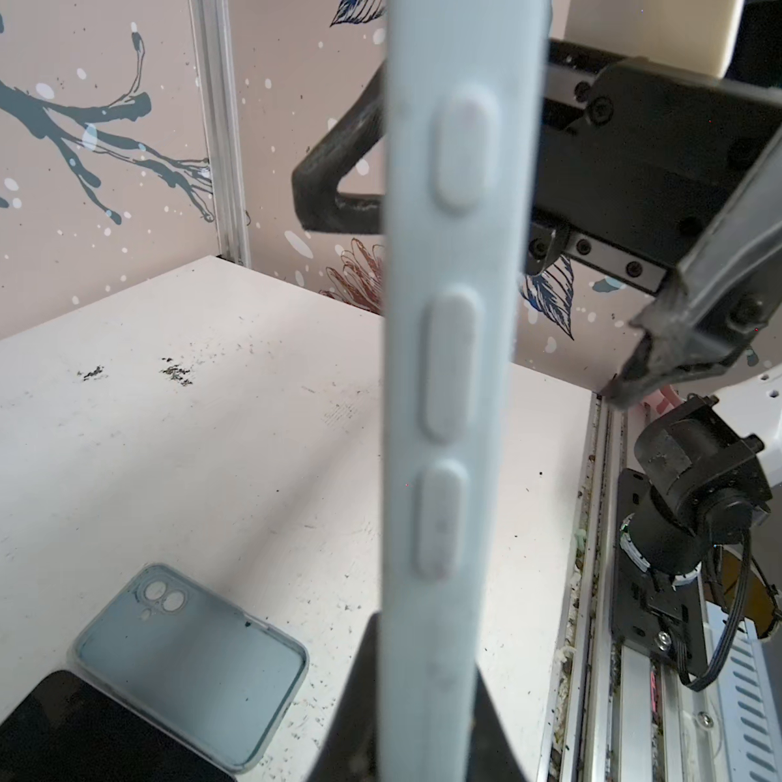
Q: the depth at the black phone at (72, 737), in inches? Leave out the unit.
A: 10.3
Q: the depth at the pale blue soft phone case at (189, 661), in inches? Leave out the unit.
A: 12.0
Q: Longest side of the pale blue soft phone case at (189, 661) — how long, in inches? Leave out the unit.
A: 6.0
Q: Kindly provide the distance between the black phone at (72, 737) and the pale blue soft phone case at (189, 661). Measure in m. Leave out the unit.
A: 0.067
